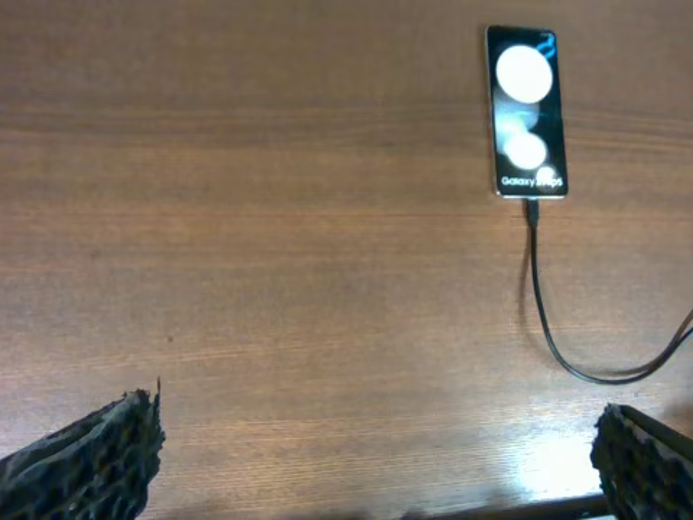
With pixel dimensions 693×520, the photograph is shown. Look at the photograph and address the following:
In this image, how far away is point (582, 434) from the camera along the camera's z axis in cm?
39.6

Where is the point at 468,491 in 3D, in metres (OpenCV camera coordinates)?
(0.102, 0.193, 0.381)

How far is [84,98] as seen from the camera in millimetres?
387

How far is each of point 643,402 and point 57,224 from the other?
51.7cm

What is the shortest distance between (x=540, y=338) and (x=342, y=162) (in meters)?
0.23

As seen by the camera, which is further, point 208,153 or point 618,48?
point 618,48

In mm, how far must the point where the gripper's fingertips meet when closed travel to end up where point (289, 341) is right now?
292

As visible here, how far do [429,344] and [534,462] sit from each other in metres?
0.14

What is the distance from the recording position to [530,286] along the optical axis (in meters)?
0.41

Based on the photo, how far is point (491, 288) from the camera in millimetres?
403

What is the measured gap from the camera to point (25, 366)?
1.179 ft

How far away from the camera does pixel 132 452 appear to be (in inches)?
3.50

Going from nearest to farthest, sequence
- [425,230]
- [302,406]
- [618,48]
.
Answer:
1. [302,406]
2. [425,230]
3. [618,48]

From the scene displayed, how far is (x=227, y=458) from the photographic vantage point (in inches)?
14.40

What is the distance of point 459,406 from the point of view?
15.29 inches

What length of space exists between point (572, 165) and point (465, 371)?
0.717ft

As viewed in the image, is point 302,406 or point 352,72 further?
point 352,72

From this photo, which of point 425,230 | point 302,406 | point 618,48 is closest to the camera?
point 302,406

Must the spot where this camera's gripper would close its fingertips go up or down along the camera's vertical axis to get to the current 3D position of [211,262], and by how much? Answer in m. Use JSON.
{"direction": "up", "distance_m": 0.032}

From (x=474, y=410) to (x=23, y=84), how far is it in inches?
17.50

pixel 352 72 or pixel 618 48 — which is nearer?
pixel 352 72

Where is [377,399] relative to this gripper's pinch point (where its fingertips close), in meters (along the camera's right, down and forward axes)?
(0.018, 0.080, 0.287)

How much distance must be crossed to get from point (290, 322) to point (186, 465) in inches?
5.14

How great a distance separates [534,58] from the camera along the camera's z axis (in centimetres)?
42.9

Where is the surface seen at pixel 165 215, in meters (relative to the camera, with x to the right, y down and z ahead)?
(-0.142, -0.035, 0.382)

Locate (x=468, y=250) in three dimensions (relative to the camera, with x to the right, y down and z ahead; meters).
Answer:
(0.108, -0.008, 0.405)

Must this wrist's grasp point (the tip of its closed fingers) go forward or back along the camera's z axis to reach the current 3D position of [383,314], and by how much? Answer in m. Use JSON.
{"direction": "forward", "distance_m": 0.296}
